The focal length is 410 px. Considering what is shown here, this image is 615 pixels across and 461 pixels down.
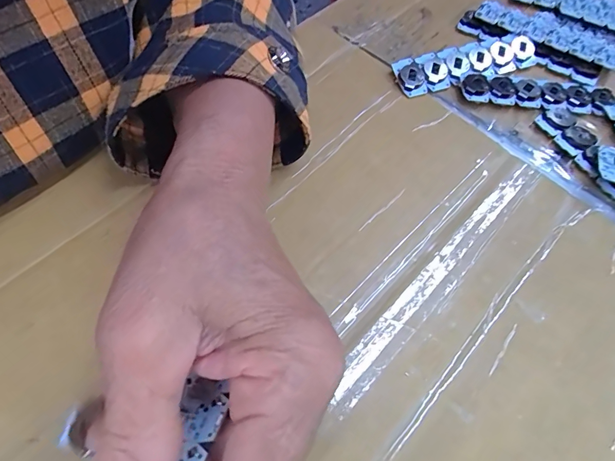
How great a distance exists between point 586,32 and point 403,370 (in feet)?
0.98

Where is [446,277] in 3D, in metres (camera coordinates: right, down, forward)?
(0.074, 0.025, 0.218)

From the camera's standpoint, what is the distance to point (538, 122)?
10.74 inches

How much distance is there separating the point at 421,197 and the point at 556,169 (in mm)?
90

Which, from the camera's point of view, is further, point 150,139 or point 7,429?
point 150,139

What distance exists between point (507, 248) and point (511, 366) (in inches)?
2.56

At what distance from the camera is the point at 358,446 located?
0.18m

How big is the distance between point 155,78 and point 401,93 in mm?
166

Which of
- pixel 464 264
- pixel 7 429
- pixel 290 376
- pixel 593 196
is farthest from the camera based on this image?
pixel 593 196

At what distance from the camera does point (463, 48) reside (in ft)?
0.96

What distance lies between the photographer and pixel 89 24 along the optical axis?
0.20m

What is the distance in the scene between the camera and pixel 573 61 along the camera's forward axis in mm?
298

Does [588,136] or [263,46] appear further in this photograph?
[588,136]

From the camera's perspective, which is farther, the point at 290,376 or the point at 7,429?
the point at 7,429

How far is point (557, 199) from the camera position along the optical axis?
0.25 meters

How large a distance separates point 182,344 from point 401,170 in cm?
18.4

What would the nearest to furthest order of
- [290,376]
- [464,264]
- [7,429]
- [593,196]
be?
[290,376] < [7,429] < [464,264] < [593,196]

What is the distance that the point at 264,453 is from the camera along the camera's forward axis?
11.2 centimetres

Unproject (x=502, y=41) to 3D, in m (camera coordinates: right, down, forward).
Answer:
(0.143, -0.138, 0.301)

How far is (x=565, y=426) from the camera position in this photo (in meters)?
0.19

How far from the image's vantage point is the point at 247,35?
201 mm

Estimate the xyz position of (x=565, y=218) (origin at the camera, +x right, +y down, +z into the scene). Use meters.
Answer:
(0.151, -0.007, 0.240)

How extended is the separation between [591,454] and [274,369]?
0.542 ft
